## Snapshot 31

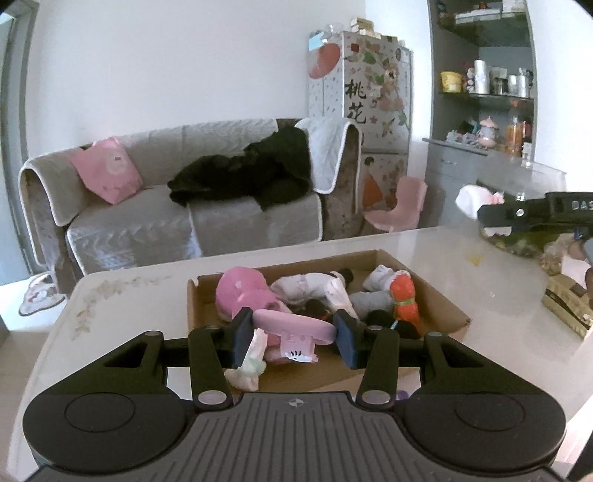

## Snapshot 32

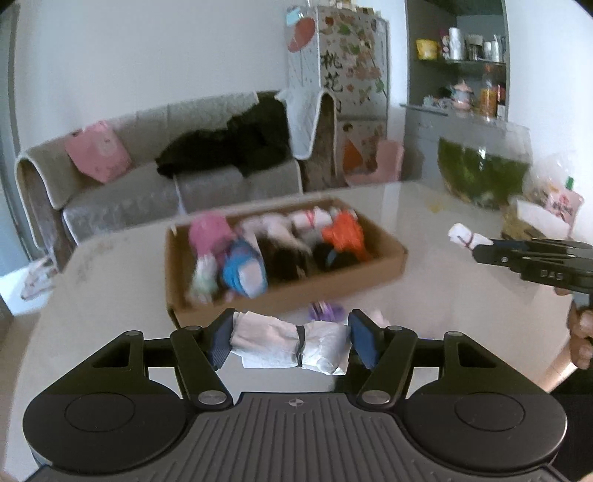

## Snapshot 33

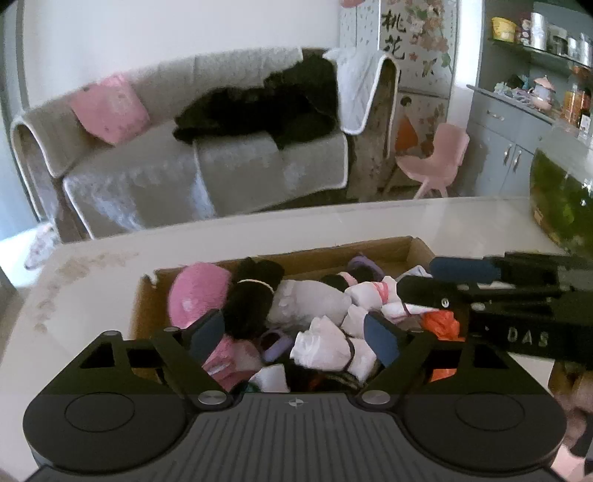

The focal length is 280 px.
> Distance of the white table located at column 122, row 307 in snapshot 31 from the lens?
387 mm.
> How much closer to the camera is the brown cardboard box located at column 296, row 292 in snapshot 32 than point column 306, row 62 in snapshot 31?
1258 mm.
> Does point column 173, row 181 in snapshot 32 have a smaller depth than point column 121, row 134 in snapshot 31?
Yes.
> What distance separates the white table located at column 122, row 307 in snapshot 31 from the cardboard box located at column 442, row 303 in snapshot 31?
488 mm.
